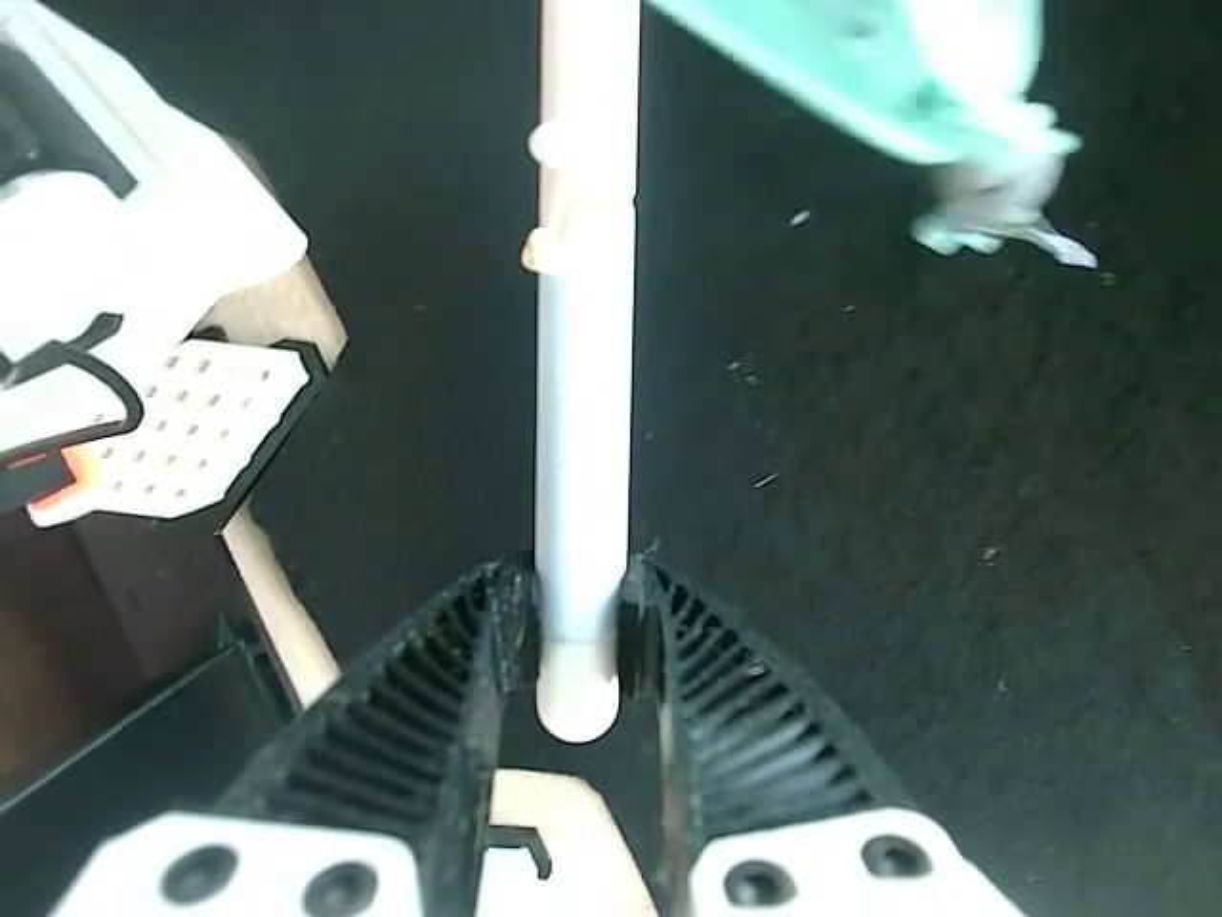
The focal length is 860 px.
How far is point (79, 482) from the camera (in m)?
0.257
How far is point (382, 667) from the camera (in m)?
0.107
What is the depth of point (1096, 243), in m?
0.294
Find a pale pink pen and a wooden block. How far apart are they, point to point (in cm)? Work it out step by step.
Pale pink pen: at (587, 325), depth ≈ 12.7 cm
Wooden block: at (172, 404), depth ≈ 26.4 cm
Offset across the image ≈ 13.4 cm
Depth offset = 26.4 − 12.7 = 13.7 cm
Total distance = √(offset across the image² + depth offset²) = √(13.4² + 13.7²) = 19.2 cm
